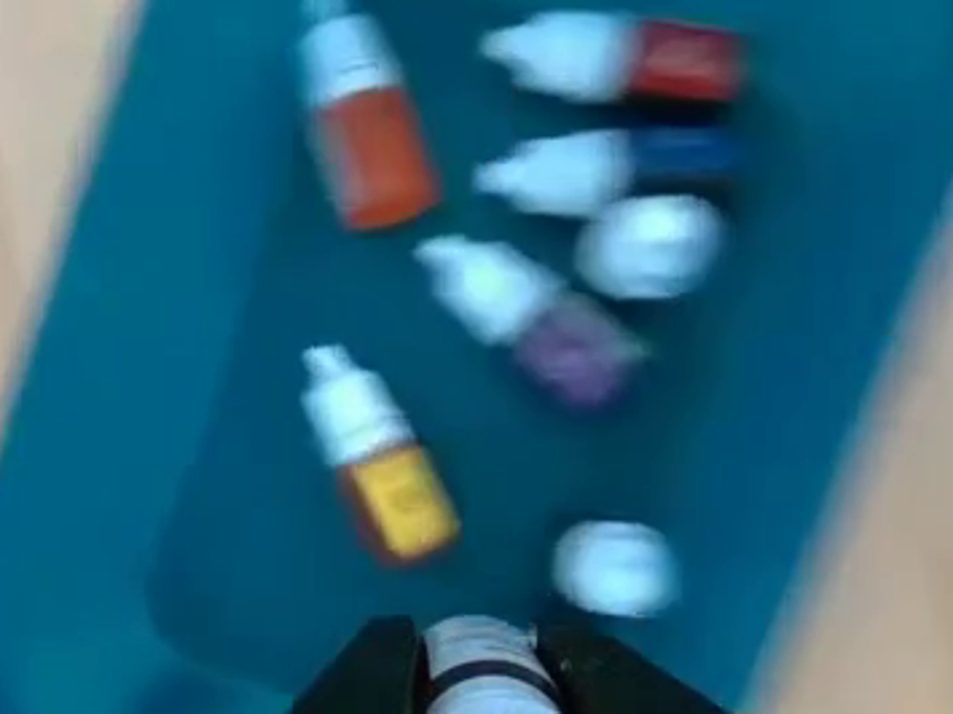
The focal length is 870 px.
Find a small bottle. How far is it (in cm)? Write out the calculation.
Pixel: (369, 446)
Edges: (323, 348), (424, 556)
Span in the image = sqrt((424 - 323)^2 + (556 - 348)^2) = 231 px
Real span: about 5.1 cm
Depth = focal length * real span / span in the image = 870 * 5.1 / 231 = 19.2 cm
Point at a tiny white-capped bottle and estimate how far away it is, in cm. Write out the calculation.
Pixel: (650, 245)
Edges: (578, 248), (720, 248)
Span in the image = 720 - 578 = 142 px
Real span: about 3.0 cm
Depth = focal length * real span / span in the image = 870 * 3.0 / 142 = 18.4 cm
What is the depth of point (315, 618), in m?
0.201
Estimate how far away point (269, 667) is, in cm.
20.4
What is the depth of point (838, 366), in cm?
18.2
